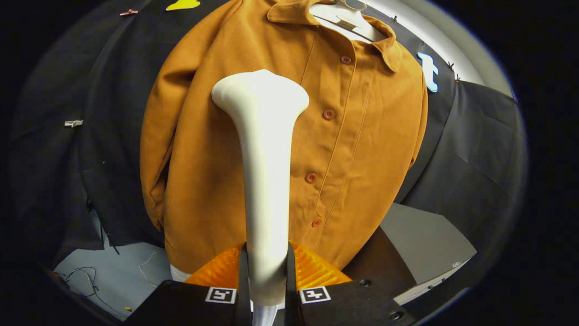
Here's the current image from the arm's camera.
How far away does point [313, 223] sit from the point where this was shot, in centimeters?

around 25.5 centimeters

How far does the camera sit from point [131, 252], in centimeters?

around 70.9 centimeters

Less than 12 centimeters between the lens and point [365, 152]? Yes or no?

no

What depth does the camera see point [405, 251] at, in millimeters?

around 210 millimeters

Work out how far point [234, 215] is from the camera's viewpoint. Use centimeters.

around 22.6 centimeters

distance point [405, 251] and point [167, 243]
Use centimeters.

around 39.2 centimeters

